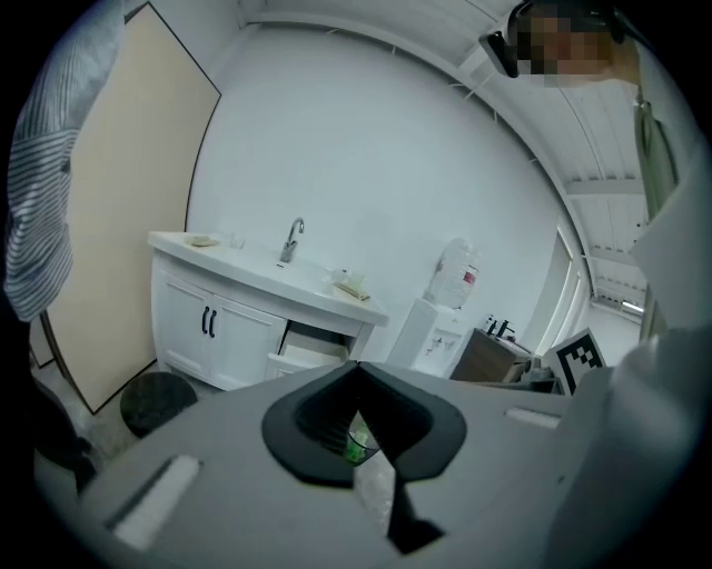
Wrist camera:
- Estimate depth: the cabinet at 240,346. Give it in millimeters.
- 573mm
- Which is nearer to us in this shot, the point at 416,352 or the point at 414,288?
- The point at 416,352
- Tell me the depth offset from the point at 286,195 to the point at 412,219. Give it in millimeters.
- 157mm
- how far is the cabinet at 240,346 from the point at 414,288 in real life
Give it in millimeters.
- 1071mm
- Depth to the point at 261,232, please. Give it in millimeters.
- 906mm
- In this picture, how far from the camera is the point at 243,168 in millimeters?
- 790mm
